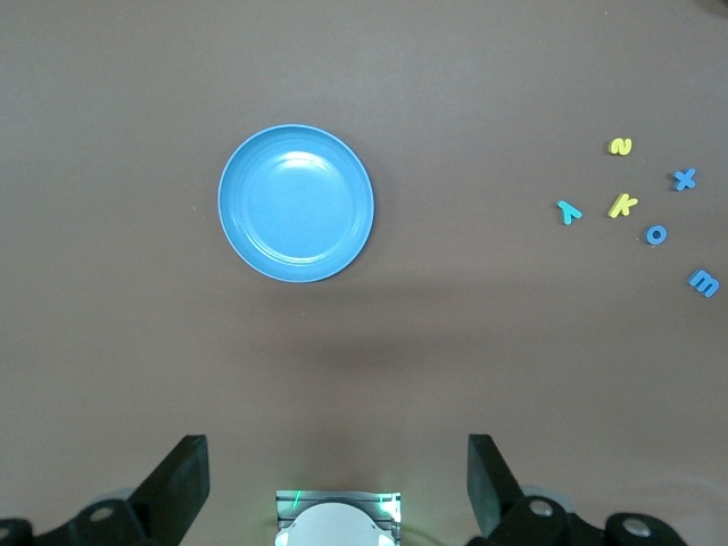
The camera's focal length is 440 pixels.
[INFO] required lateral move for the blue plate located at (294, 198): left
[INFO] the blue plate offset from the jaw tips along pointing direction: 16.3 inches
[INFO] TCP vertical move in camera frame for the blue plate: up
